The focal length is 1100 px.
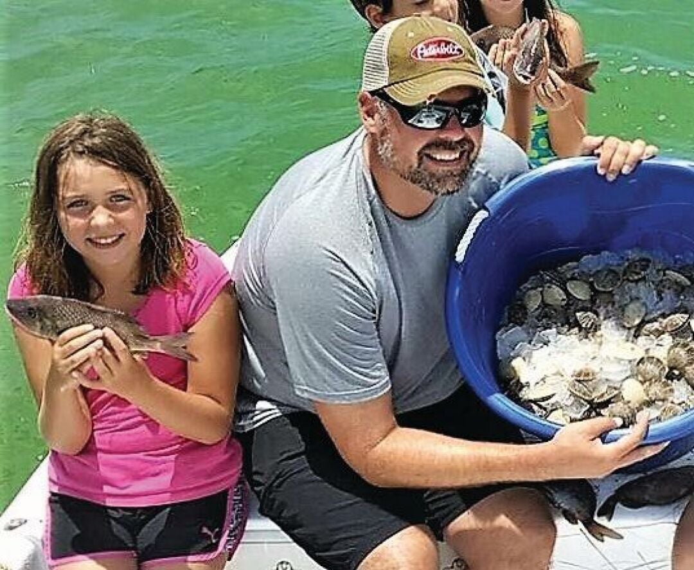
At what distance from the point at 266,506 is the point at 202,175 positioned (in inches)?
124

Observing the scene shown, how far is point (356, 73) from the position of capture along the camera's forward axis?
6043 millimetres

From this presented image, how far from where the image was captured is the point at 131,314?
2.17m

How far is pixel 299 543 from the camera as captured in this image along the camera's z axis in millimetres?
2119

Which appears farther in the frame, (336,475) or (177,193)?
(177,193)

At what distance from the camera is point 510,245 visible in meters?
2.38

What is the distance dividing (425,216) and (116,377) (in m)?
0.64

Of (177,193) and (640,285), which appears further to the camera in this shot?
(177,193)

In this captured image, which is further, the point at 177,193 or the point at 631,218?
the point at 177,193

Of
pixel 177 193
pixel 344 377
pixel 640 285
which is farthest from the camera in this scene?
pixel 177 193

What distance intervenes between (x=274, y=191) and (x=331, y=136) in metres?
3.30

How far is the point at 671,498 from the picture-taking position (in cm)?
218

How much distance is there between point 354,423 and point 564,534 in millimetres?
488

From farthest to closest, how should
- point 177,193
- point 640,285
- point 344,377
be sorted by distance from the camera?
point 177,193
point 640,285
point 344,377

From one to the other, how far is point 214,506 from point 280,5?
530cm

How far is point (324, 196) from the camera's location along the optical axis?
2037 mm

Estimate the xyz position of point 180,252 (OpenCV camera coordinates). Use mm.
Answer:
(-334, -65, 2209)

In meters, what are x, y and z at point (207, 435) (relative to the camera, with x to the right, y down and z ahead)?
(-0.27, 0.29, 2.11)

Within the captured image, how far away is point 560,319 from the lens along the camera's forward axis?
236 cm

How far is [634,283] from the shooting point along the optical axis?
238cm

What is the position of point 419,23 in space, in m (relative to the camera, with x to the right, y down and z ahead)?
(0.13, -0.47, 1.97)

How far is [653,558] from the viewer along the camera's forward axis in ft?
7.07

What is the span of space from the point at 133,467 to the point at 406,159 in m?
0.80
